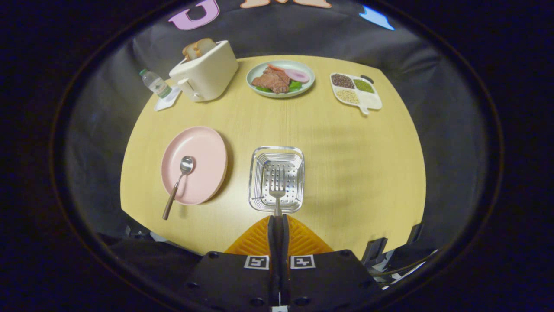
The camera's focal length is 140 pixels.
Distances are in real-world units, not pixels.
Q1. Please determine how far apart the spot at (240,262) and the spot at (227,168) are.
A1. 0.270 metres

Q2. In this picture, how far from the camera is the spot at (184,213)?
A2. 0.280 metres

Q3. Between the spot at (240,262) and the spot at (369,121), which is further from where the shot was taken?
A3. the spot at (369,121)

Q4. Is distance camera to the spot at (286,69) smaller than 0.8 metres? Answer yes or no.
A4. yes

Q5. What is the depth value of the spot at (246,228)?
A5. 0.269 metres

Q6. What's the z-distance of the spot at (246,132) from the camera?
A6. 0.327 metres

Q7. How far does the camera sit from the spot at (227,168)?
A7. 0.305 metres

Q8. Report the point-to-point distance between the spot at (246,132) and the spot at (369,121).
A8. 0.327 metres

